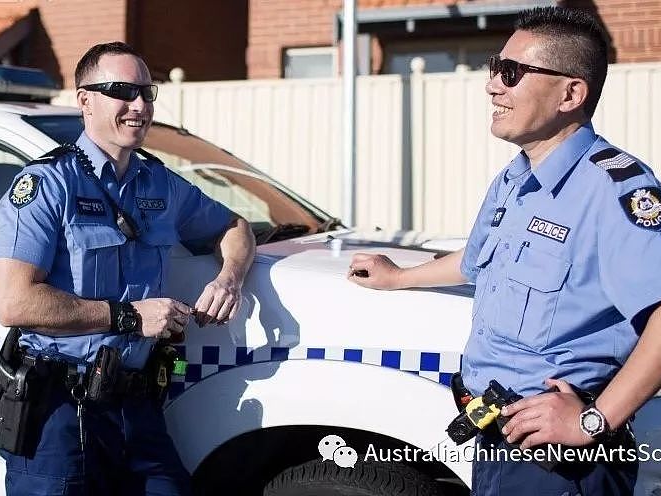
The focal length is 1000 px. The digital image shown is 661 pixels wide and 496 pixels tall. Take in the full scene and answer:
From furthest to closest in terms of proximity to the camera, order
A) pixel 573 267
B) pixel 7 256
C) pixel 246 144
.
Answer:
pixel 246 144, pixel 7 256, pixel 573 267

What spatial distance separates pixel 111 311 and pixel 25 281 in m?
0.22

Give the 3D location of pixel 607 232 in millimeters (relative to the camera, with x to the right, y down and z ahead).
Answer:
(550, -31, 2017)

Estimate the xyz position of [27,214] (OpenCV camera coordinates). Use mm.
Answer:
(-759, -84, 2475)

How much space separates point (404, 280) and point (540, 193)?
0.65 meters

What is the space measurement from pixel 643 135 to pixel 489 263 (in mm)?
6777

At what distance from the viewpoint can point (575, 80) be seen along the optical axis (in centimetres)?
215

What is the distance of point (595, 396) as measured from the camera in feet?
6.81

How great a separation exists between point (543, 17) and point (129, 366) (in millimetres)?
1352

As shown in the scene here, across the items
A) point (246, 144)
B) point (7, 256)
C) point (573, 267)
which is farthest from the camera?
point (246, 144)

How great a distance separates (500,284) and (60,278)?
113cm

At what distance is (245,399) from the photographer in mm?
2771

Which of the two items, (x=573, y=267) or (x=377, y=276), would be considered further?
(x=377, y=276)

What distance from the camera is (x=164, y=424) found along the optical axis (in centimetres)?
271

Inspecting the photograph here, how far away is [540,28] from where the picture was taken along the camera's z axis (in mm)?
2197

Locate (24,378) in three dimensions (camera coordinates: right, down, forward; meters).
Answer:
(-0.77, 0.33, 2.47)

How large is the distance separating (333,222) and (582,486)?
6.51 feet

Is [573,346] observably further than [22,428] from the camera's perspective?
No

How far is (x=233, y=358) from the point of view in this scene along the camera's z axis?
280cm

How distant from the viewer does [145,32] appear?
11732 mm

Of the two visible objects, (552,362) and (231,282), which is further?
(231,282)

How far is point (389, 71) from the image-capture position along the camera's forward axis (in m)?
11.2

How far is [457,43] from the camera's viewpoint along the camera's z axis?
1096cm
